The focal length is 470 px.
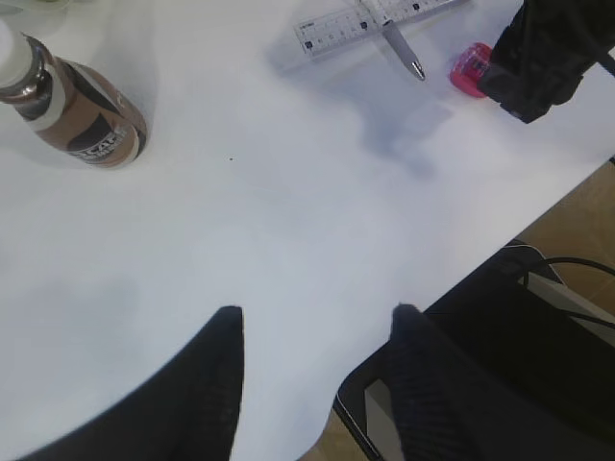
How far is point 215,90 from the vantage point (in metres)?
0.391

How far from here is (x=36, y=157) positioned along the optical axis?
379mm

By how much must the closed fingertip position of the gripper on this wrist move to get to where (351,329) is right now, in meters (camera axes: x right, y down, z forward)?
(0.032, 0.060, 0.254)

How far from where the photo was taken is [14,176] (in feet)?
1.237

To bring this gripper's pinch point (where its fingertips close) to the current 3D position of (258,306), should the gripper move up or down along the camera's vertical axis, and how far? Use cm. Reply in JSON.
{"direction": "down", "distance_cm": 4.1}

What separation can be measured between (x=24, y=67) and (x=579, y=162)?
39.9 cm

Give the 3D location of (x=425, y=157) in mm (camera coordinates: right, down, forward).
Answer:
(97, -47, 391)

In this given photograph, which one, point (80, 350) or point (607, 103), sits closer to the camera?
point (80, 350)

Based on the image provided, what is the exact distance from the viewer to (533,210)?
1.276 feet

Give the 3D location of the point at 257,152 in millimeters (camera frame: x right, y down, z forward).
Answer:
(-41, -51, 386)

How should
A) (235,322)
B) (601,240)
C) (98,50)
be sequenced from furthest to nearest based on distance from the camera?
(601,240) > (98,50) > (235,322)

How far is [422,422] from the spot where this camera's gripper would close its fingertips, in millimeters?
35

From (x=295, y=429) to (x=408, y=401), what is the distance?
294 millimetres

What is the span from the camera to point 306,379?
0.370 meters

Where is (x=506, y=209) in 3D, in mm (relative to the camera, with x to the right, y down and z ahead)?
(163, -4, 389)

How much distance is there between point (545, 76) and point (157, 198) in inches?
11.16

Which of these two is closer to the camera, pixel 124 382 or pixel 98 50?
pixel 124 382

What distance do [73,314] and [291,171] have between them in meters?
0.202

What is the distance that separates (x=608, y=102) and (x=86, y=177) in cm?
43.4

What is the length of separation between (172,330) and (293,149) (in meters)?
0.173

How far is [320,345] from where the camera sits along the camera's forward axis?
1.222ft

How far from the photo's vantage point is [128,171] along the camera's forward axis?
381 mm

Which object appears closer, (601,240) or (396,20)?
(396,20)

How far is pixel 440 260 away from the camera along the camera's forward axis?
0.383 metres

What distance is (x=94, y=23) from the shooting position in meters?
0.394

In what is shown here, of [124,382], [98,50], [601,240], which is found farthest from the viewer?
[601,240]

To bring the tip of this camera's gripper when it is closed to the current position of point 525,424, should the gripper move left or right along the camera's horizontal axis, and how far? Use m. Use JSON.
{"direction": "right", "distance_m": 0.029}
